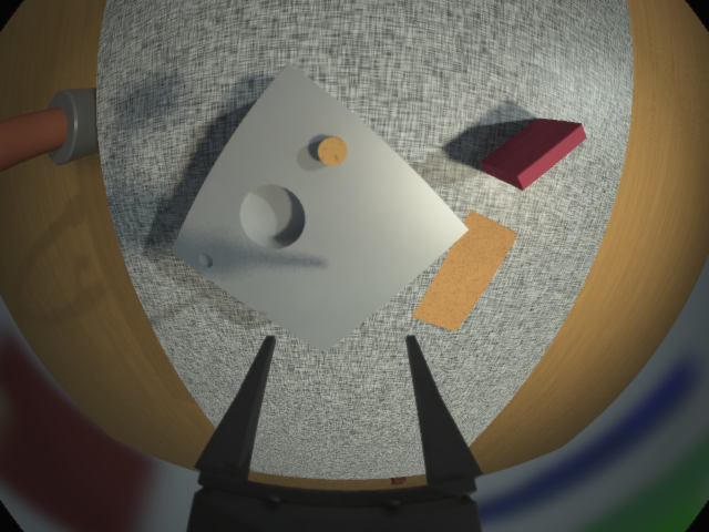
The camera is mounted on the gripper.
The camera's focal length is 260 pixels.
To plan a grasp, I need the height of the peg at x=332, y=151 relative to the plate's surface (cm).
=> 0.9
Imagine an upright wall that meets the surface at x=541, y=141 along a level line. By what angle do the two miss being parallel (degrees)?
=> 0
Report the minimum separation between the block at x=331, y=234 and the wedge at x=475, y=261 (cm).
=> 3.4
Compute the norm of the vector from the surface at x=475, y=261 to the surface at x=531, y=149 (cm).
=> 12.2
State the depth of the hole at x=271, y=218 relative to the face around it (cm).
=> 1.5
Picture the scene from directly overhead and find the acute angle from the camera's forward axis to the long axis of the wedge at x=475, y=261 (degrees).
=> 22
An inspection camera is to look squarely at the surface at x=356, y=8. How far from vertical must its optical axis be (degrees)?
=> 0
